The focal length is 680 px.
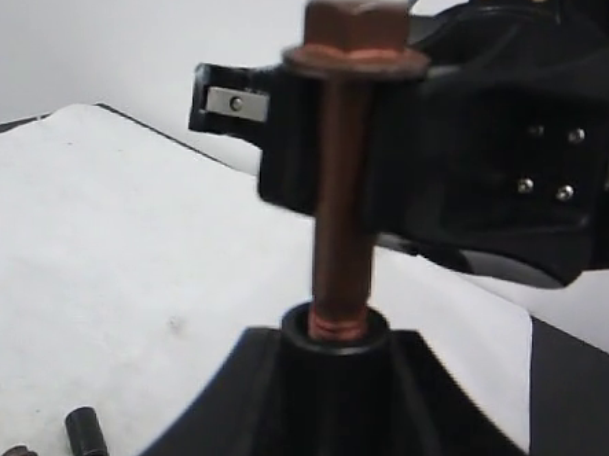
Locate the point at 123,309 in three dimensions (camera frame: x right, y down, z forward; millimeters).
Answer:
(-138, 62, 527)

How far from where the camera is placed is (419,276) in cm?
75.3

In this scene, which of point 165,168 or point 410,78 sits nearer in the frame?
point 410,78

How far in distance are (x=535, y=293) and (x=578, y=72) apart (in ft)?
2.206

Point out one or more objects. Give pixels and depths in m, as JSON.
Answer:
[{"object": "sleeve", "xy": [334, 437], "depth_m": 0.104}, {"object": "bolt", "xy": [342, 160], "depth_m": 0.093}]

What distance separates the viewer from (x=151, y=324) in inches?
20.62

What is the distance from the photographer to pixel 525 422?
577 millimetres

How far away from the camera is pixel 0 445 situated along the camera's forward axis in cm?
38.6

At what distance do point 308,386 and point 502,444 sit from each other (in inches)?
1.19

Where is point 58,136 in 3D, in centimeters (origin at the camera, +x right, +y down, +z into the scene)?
(-27.3, -10.2, 75.9)

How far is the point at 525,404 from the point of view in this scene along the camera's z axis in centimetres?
60.0

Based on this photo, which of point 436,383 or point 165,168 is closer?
point 436,383

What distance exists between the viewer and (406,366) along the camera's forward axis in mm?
101

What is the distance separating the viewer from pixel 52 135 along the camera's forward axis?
0.758 meters

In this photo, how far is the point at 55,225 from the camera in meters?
0.599

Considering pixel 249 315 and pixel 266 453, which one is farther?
pixel 249 315

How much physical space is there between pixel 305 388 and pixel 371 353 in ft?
0.036

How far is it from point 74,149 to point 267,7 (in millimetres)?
264
